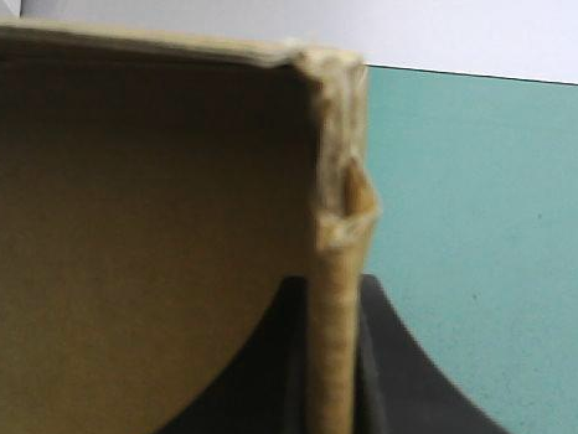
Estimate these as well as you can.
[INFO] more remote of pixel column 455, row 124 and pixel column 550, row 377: pixel column 455, row 124
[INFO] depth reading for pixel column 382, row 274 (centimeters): 47.8
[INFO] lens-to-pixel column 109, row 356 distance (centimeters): 16.7
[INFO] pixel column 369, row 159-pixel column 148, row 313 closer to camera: pixel column 148, row 313
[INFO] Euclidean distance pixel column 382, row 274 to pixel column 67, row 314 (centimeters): 33.6
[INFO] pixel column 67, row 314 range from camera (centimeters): 16.9
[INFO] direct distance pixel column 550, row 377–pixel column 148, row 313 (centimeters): 35.1
